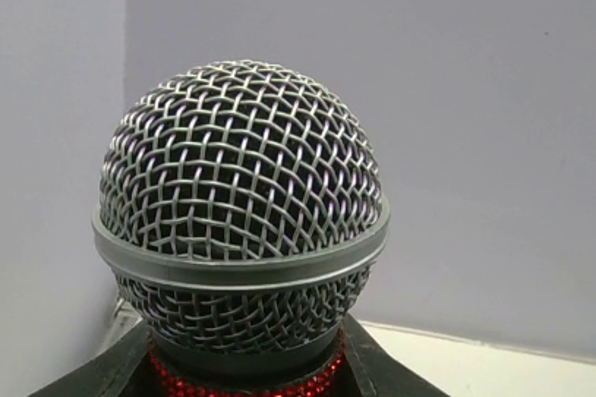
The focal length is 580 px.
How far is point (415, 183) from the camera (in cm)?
88.0
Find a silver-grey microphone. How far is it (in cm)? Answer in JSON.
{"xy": [240, 220], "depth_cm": 8.3}
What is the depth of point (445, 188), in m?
0.880
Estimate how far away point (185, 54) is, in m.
0.811
